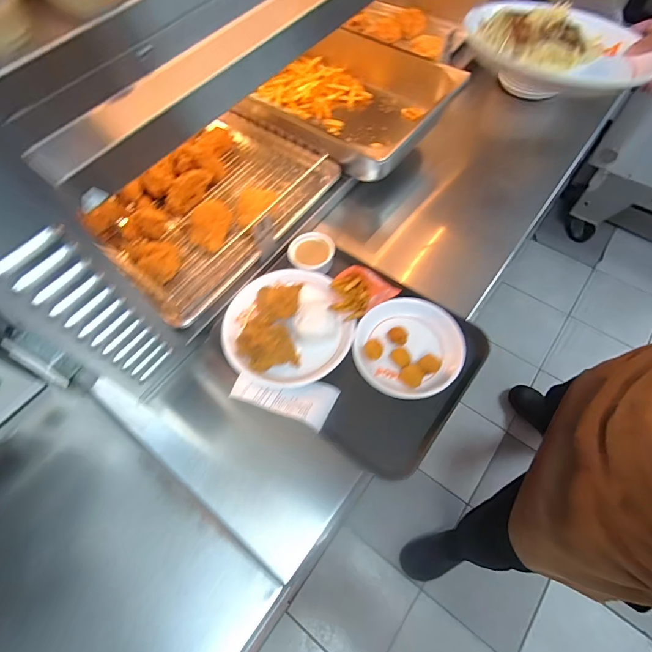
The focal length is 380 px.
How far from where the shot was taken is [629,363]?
56.3cm

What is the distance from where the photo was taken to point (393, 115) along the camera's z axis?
0.886 m

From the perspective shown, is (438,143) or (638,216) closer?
(438,143)

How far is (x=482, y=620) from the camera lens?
1102 mm

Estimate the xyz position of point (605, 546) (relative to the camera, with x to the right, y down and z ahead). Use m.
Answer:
(0.366, 0.289, 0.498)

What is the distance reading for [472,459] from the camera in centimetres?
131.5

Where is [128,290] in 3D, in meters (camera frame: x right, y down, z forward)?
(-0.250, -0.045, 0.481)

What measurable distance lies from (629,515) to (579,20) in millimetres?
614

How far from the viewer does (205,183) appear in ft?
2.475

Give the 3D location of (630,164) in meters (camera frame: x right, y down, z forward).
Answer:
(1.078, -0.570, 1.344)

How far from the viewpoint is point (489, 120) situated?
101.6 cm

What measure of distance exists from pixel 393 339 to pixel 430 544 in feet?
2.951

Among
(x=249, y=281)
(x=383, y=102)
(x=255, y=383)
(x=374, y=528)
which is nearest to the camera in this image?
(x=255, y=383)

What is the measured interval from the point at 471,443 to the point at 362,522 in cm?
46.4

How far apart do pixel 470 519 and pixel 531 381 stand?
0.653 metres

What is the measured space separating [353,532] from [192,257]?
3.299 ft

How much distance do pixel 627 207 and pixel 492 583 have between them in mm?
1471

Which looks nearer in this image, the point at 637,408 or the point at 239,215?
the point at 637,408

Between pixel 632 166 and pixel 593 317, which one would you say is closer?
pixel 632 166

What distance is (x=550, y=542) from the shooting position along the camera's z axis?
57.1 cm

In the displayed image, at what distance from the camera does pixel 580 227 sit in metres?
1.635

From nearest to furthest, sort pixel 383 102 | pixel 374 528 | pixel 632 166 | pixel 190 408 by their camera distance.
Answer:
pixel 190 408
pixel 383 102
pixel 374 528
pixel 632 166

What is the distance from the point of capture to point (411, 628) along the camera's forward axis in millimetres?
1098
